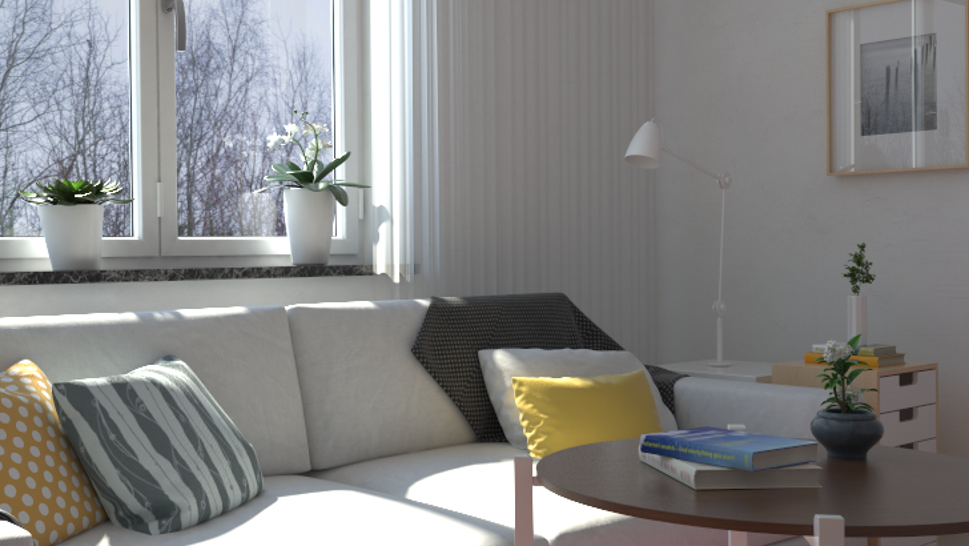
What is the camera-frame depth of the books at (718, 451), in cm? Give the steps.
Opposite edges: (641, 437), (816, 460)
Actual span across the line of sight ~ 22.9 cm
Apparent span = sqrt((816 - 641)**2 + (460 - 437)**2) = 177 px
Focal length ~ 1180 px
Depth = focal length * actual span / apparent span = 1180 * 22.9 / 177 = 152.7 cm
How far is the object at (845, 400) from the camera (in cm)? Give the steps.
Opposite edges: (828, 341), (859, 459)
Actual span across the line of sight ~ 17.2 cm
Apparent span = sqrt((859 - 828)**2 + (459 - 341)**2) = 122 px
Depth = focal length * actual span / apparent span = 1180 * 17.2 / 122 = 166.4 cm
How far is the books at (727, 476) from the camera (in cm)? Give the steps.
Opposite edges: (641, 459), (821, 471)
Actual span across the line of sight ~ 23.8 cm
Apparent span = sqrt((821 - 641)**2 + (471 - 459)**2) = 180 px
Depth = focal length * actual span / apparent span = 1180 * 23.8 / 180 = 156.0 cm
